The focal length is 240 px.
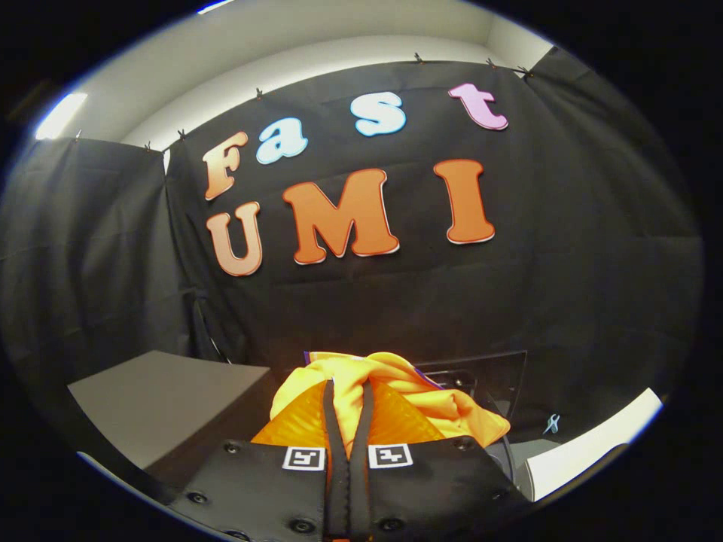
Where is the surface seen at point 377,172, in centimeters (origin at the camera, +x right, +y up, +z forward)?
(5.7, 37.3, 74.3)

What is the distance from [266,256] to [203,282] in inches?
16.19

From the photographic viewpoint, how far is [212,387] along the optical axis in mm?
291

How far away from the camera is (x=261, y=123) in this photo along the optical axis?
819 mm

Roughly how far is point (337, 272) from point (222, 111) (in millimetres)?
1202

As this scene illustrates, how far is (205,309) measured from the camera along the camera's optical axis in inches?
37.76

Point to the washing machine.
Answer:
[492,373]

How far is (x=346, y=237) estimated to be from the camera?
2.584 feet

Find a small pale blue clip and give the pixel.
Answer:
(551, 424)

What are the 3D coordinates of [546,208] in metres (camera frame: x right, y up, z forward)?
(0.644, 0.250, 0.626)

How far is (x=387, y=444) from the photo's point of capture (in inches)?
2.62

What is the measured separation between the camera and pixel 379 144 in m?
0.731

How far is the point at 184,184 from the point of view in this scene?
36.39 inches

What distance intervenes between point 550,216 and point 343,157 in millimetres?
765

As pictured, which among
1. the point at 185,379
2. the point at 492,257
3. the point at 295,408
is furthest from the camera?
the point at 492,257

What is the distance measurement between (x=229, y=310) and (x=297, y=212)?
0.598 m

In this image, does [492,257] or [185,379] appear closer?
[185,379]

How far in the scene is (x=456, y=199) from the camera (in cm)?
70.1

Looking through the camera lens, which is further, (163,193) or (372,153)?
(163,193)
